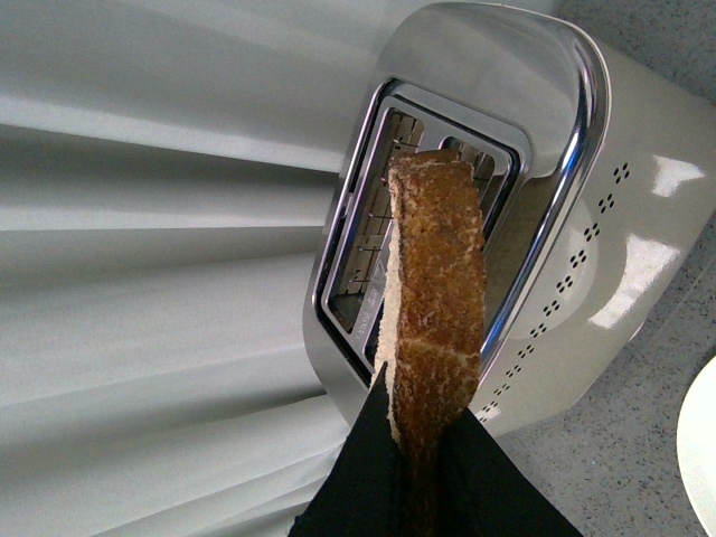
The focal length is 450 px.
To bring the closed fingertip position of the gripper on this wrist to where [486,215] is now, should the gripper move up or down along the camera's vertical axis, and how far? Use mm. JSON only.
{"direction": "up", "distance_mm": 48}

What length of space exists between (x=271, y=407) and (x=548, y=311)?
1.186ft

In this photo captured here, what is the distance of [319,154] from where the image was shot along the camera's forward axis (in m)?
0.344

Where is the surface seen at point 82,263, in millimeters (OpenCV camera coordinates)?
(-196, -8, 314)

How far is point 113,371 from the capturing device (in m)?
0.334

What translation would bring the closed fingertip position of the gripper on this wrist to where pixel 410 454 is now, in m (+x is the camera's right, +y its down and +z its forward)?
(0.001, 0.007, -0.027)

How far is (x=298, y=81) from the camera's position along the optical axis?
34.7 cm

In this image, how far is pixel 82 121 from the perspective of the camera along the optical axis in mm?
261

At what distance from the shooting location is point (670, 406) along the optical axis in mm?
299

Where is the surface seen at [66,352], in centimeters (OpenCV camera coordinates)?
(-20.1, 5.4, 30.3)

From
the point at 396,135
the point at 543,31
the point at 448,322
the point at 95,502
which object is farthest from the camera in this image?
the point at 95,502

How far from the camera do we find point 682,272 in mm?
292

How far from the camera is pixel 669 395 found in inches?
11.79

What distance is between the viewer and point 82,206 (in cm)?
28.1

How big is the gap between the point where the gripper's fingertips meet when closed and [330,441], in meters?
0.469

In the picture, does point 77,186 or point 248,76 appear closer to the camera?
point 77,186

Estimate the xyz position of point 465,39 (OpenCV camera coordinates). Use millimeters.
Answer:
(50, -109, 206)

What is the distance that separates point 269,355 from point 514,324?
28.4 centimetres

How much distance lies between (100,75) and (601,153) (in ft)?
0.918

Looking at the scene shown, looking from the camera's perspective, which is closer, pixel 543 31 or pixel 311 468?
pixel 543 31

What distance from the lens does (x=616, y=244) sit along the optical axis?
21.0 centimetres

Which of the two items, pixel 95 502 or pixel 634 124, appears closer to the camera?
pixel 634 124

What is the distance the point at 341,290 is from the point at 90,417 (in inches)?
10.70

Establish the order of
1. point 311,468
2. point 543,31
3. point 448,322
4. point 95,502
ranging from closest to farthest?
point 448,322
point 543,31
point 95,502
point 311,468

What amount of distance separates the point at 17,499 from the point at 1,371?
0.140 metres

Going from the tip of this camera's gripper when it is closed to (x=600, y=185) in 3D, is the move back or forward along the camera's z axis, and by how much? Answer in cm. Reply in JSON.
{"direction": "forward", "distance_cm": 7.7}

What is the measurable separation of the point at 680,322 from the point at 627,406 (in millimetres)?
74
